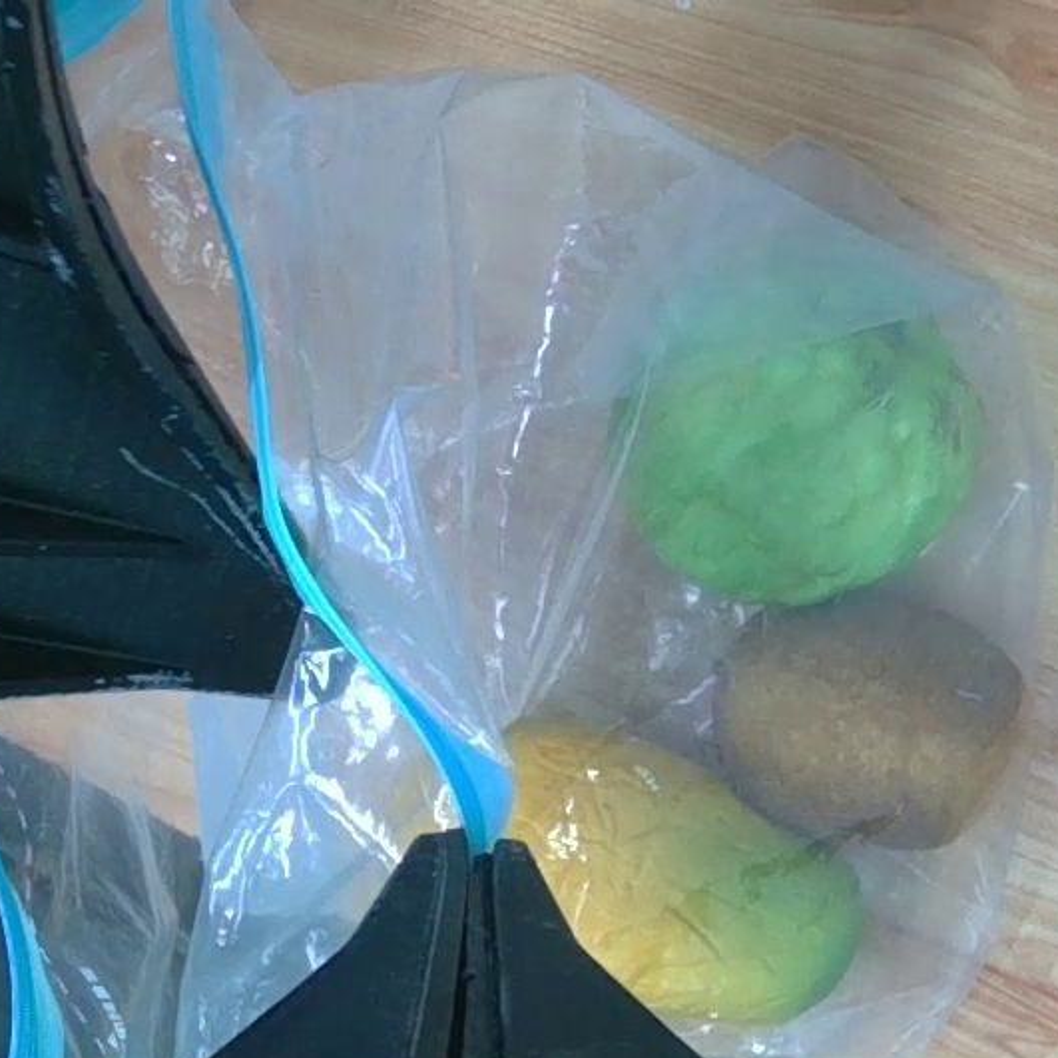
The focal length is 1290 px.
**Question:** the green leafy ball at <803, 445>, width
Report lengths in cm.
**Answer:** 5.6

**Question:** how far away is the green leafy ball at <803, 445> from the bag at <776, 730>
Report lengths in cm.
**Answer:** 6.5

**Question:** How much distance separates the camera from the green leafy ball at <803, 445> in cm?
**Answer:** 27.1

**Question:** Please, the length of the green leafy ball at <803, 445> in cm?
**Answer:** 8.1

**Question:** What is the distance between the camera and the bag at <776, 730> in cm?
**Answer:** 29.4

